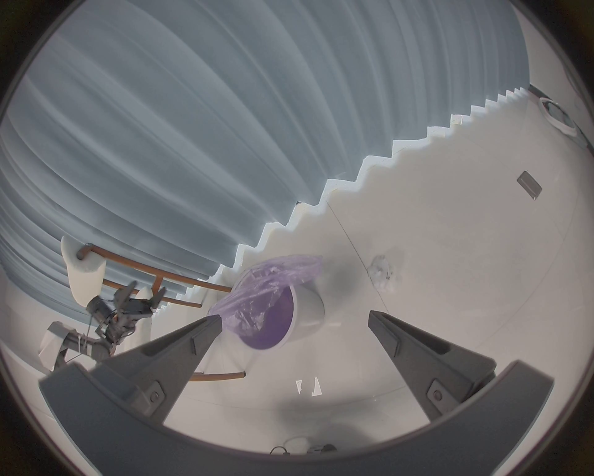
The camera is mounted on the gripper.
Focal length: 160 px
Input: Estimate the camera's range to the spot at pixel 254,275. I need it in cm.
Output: About 44.0 cm
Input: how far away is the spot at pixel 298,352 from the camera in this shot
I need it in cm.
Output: About 50.3 cm
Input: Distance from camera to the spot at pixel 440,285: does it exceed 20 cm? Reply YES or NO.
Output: YES
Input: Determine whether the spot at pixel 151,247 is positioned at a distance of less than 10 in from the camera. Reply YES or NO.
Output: NO
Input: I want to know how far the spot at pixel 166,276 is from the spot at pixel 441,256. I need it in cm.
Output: About 97.1 cm
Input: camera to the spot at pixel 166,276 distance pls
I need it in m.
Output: About 0.513 m
